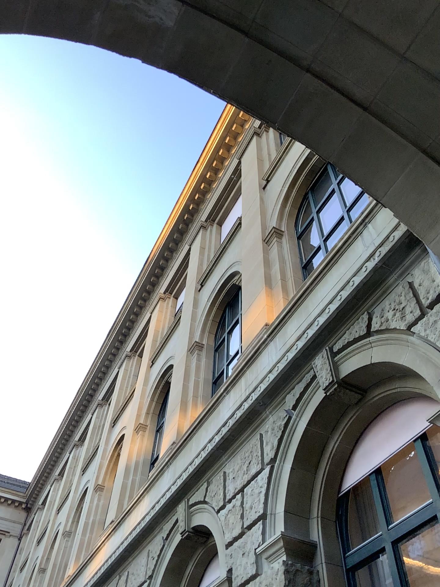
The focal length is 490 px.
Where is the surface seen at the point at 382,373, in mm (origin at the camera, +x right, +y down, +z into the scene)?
(1484, 778, 4430)

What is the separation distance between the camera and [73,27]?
2.25 m

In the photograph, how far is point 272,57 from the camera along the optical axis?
9.18 feet

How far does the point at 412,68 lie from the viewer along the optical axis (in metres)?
2.64

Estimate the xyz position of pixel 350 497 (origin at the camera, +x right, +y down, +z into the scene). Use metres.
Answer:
(1.30, 2.06, 4.81)

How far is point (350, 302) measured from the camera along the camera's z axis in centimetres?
494

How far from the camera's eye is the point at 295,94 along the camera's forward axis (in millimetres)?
2885

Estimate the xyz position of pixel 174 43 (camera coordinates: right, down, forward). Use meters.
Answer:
(-0.24, -1.29, 2.59)

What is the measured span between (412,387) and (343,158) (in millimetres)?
2292

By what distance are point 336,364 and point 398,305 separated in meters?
0.92

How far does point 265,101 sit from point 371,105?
61 cm

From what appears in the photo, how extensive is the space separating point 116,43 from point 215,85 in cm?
62

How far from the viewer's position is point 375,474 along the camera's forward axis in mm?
4520

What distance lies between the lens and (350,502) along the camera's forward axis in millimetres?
4793

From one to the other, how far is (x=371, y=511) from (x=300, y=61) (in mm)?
3774

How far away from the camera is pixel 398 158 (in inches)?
109

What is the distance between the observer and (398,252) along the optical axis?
174 inches
